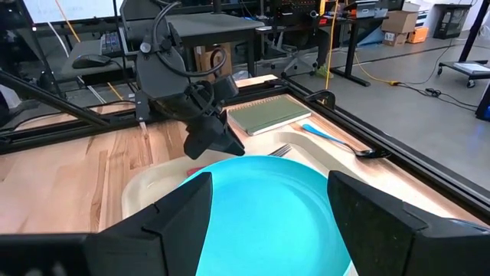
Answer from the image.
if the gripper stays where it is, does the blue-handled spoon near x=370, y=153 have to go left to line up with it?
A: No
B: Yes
B: Yes

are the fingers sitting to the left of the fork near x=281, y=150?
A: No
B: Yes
B: Yes

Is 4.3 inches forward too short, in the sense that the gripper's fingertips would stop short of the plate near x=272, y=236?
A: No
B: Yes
B: Yes

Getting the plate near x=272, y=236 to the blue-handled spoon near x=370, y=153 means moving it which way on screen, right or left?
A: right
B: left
A: right

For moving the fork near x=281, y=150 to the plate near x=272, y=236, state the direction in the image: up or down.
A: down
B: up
A: down

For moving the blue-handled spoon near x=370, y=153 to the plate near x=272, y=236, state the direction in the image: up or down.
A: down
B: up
A: down

